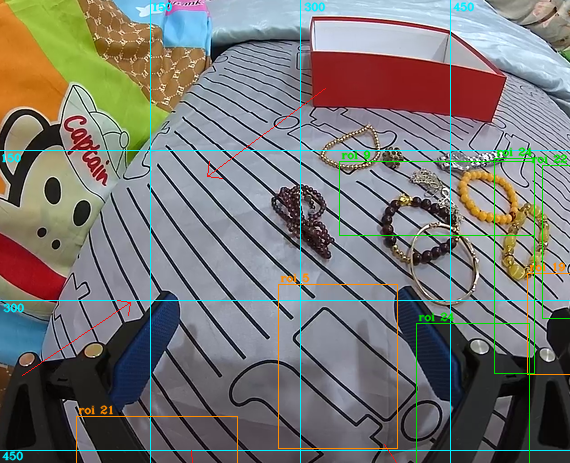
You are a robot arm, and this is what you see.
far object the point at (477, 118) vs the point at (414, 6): the point at (414, 6)
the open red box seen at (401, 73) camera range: 22.6 cm
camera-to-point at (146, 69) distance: 35.8 cm
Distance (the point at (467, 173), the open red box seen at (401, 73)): 11.8 cm
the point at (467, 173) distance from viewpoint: 20.3 cm
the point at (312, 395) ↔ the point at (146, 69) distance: 48.7 cm
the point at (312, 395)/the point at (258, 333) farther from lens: the point at (258, 333)
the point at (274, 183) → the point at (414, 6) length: 75.0 cm
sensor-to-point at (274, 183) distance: 21.8 cm
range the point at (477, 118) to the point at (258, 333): 32.4 cm
